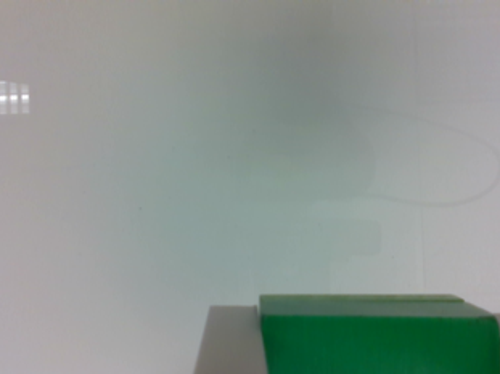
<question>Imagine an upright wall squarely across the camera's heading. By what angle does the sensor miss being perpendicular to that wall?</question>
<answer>0 degrees</answer>
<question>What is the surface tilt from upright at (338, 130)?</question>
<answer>90 degrees</answer>
